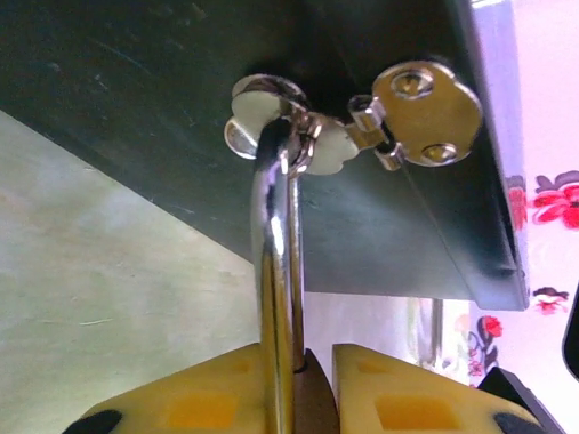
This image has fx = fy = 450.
The distance between the lens and the hasp located at (419, 113) is 0.062 metres.
The photo places pixel (136, 32) at a depth of 0.059 metres.
The camera's distance to pixel (224, 181) comes out to 0.100 metres.
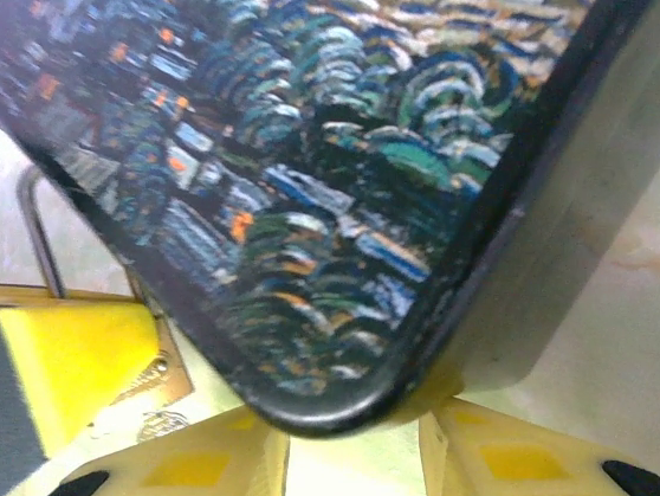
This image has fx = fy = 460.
The distance between the lens and pixel (11, 379) is 0.101 metres.
The photo places pixel (518, 304) at a depth of 0.118 metres.
The camera's distance to pixel (568, 269) comes out to 0.114 metres.
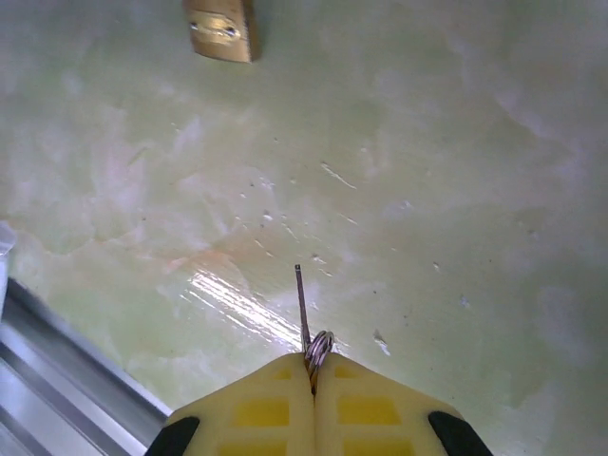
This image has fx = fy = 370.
The distance between the lens and pixel (86, 86) is 0.186 metres.
The photo places the key located at (301, 304) at a depth of 0.144 metres.
The camera's distance to pixel (32, 286) comes out to 0.193 metres.
